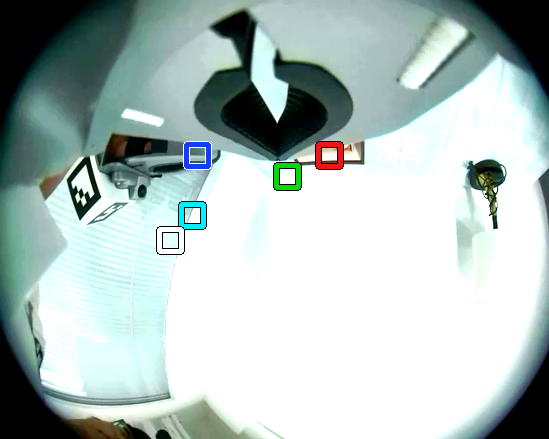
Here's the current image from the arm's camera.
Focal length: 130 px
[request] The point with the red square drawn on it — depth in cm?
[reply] about 33.0 cm
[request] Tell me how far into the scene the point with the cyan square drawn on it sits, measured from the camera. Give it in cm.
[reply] about 45.8 cm
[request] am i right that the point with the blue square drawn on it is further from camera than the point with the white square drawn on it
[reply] no
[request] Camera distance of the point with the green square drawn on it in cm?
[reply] about 64.2 cm
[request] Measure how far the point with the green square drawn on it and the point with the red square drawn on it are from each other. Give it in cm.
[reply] about 32.7 cm
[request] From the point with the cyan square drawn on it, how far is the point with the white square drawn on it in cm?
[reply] about 12.8 cm
